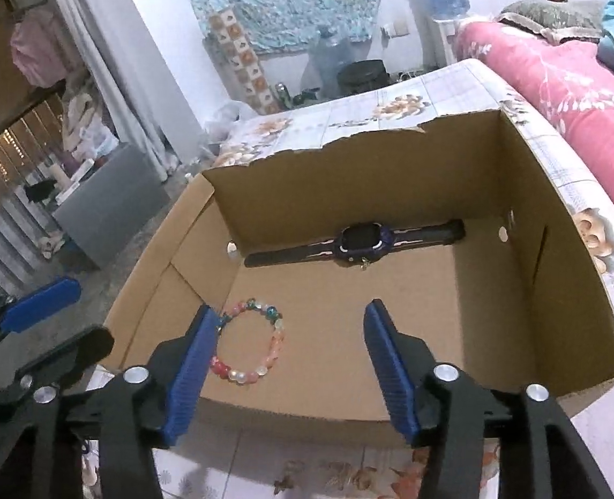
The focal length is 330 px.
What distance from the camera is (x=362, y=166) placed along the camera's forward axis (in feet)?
0.94

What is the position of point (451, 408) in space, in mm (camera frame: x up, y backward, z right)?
(-37, -65, 34)

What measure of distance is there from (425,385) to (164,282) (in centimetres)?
24.4

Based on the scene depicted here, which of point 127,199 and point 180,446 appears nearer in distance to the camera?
point 180,446

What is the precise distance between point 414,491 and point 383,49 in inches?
85.52

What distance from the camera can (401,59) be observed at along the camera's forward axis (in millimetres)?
1793

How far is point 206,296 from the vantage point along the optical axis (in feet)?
1.04

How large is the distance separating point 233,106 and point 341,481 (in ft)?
6.62

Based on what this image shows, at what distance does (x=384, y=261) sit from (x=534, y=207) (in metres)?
0.15

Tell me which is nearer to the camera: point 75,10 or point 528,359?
point 528,359

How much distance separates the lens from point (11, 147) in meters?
1.64

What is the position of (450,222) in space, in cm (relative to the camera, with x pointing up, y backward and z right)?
(2.5, -30.0, 14.0)

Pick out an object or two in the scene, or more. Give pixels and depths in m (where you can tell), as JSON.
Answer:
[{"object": "open cardboard box", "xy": [560, 305], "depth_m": 0.148}, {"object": "colourful bead bracelet", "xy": [249, 341]}, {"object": "floral mat", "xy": [344, 491], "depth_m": 0.180}, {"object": "dark wristwatch", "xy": [359, 243], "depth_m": 0.316}]

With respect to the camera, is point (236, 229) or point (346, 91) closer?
point (236, 229)

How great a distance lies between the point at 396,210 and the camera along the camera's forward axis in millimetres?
313

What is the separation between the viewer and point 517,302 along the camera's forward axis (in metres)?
0.22

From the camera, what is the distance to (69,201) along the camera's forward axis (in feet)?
3.98

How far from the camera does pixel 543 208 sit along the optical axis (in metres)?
0.17
